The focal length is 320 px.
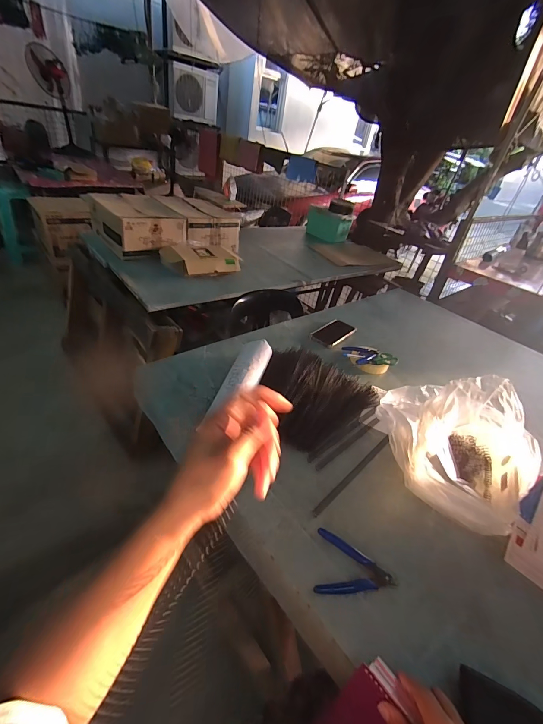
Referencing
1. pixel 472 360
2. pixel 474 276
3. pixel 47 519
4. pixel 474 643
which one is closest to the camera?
pixel 474 643

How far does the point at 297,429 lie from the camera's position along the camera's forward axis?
0.634 meters

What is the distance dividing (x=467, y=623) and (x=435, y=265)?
7.213 feet

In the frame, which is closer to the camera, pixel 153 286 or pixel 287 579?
pixel 287 579

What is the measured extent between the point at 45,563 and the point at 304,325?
1.584 metres

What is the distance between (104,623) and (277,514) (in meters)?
0.300

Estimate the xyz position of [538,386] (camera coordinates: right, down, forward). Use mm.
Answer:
(831, 77, 985)

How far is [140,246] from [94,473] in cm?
115.2

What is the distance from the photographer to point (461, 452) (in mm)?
667

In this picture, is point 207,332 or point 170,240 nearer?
point 170,240

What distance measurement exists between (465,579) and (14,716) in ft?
1.830

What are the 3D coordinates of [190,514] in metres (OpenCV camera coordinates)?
(-0.064, 0.121, 0.252)

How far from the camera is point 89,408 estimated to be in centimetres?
163.2

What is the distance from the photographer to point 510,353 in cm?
115.3

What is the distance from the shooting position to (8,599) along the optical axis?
1.343m

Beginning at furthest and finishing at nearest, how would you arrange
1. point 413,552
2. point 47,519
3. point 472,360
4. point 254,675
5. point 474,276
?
point 474,276 → point 47,519 → point 472,360 → point 254,675 → point 413,552

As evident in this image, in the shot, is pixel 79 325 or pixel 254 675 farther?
pixel 79 325

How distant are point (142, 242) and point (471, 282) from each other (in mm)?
2090

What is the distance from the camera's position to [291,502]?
1.740ft

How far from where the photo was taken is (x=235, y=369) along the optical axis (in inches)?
27.90

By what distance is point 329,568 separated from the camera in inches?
18.02

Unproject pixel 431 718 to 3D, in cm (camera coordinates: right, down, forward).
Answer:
(14.9, 33.3, 29.5)

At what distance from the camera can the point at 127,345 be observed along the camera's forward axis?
1.586 m
